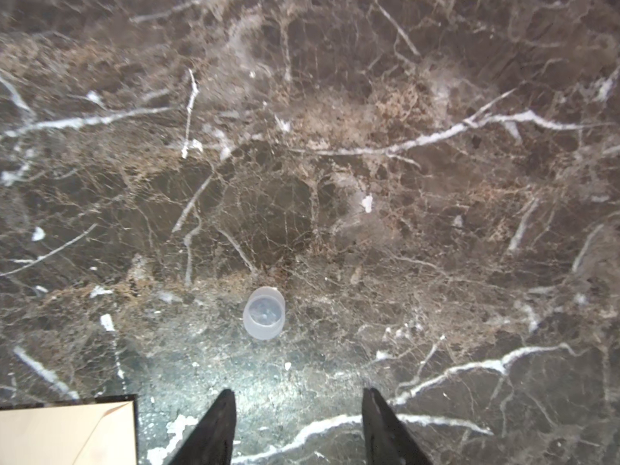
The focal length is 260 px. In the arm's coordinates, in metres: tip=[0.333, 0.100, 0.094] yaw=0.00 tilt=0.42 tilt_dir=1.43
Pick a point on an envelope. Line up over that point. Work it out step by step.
Envelope: at (41, 433)
Spot straight below the gripper: (288, 306)
Error right in the picture: about -0.157 m
Error up in the picture: about -0.070 m
Picture right, in the arm's axes = (cos(yaw), sin(yaw)) = (cos(0.00), sin(0.00)) = (1.000, 0.000)
Picture up, in the arm's axes = (-sin(yaw), cos(yaw)) = (0.000, 1.000)
Move = error right * picture right + error up * picture up = -0.157 * (1.000, 0.000) + (-0.070) * (0.000, 1.000) = (-0.157, -0.070) m
New position = tip + move = (0.333, 0.100) + (-0.157, -0.070) = (0.176, 0.030) m
Length of the move = sqrt((-0.157)^2 + (-0.070)^2) = 0.172 m
Already lined up (within 0.02 m)? 0.172 >= 0.02, so no
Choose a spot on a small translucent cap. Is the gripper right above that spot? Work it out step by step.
Small translucent cap: at (263, 312)
Spot straight below the gripper: (288, 306)
Error right in the picture: about -0.015 m
Error up in the picture: about 0.002 m
Picture right, in the arm's axes = (cos(yaw), sin(yaw)) = (cos(0.00), sin(0.00)) = (1.000, 0.000)
Picture up, in the arm's axes = (-sin(yaw), cos(yaw)) = (0.000, 1.000)
Move = error right * picture right + error up * picture up = -0.015 * (1.000, 0.000) + 0.002 * (0.000, 1.000) = (-0.015, 0.002) m
New position = tip + move = (0.333, 0.100) + (-0.015, 0.002) = (0.318, 0.102) m
Length of the move = sqrt((-0.015)^2 + 0.002^2) = 0.015 m
Lined up (within 0.02 m)? 0.015 < 0.02, so yes
